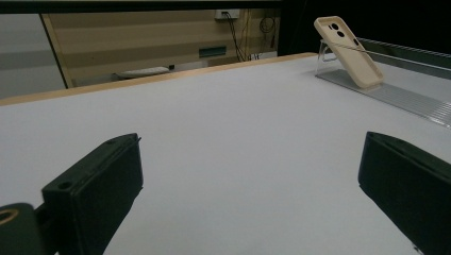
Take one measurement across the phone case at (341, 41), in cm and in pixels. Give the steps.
Real span ≈ 17.3 cm
Edges: (324, 17), (374, 86)
Apparent span = sqrt((374 - 324)^2 + (86 - 17)^2) = 85 px
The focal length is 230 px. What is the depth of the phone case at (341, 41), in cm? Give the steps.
Depth = focal length * real span / apparent span = 230 * 17.3 / 85 = 46.8 cm
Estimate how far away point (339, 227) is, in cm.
17.8
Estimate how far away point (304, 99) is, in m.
0.39
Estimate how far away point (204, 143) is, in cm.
26.9
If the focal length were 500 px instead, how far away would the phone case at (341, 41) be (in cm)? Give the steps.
Depth = focal length * real span / apparent span = 500 * 17.3 / 85 = 101.8 cm
